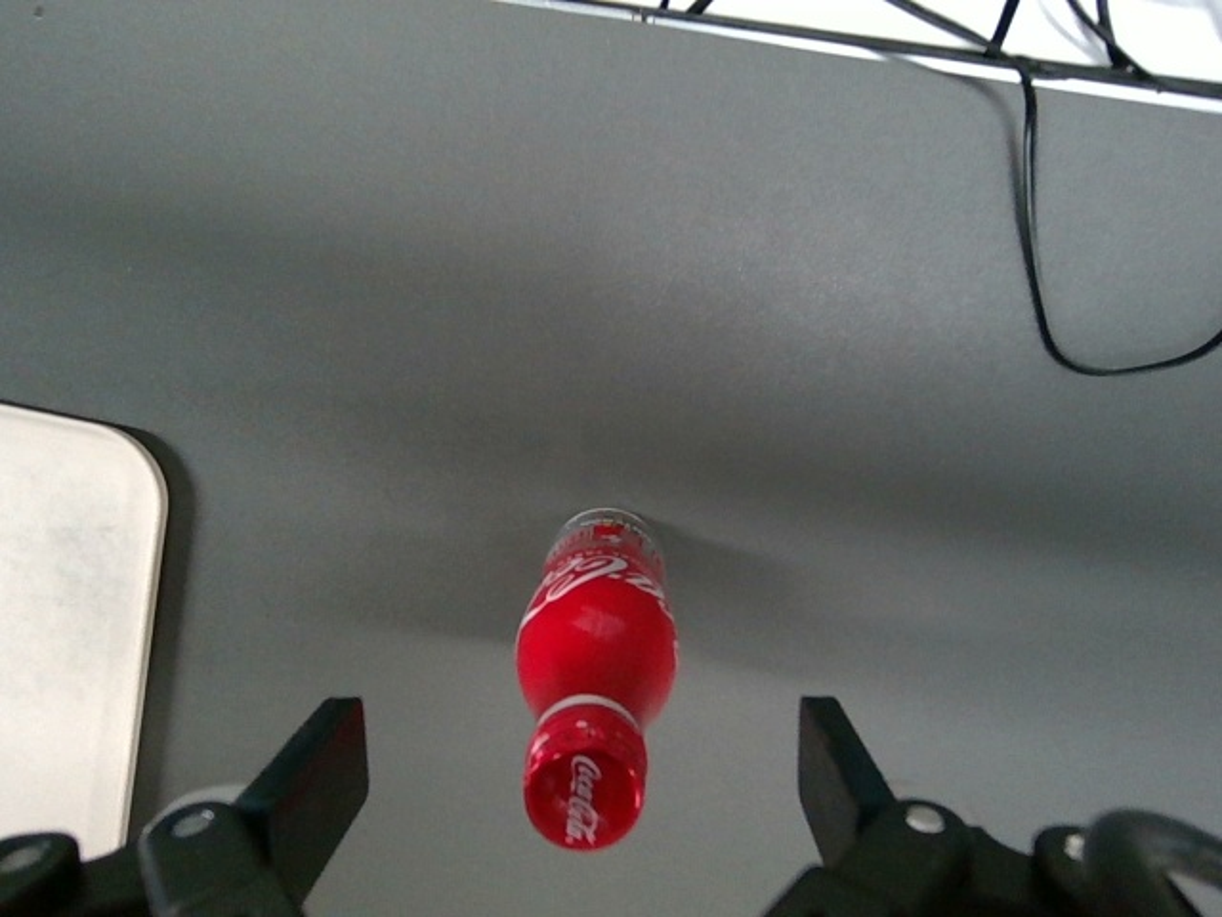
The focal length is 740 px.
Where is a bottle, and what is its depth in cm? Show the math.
Pixel: (596, 635)
Edge pixels: (521, 684), (672, 676)
Size in the image = sqrt((672 - 521)^2 + (684 - 676)^2) = 151 px
True size ≈ 4.5 cm
Depth = focal length * true size / size in the image = 740 * 4.5 / 151 = 22.1 cm
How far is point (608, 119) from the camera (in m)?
0.31
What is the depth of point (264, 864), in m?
0.08
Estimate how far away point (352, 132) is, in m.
0.32
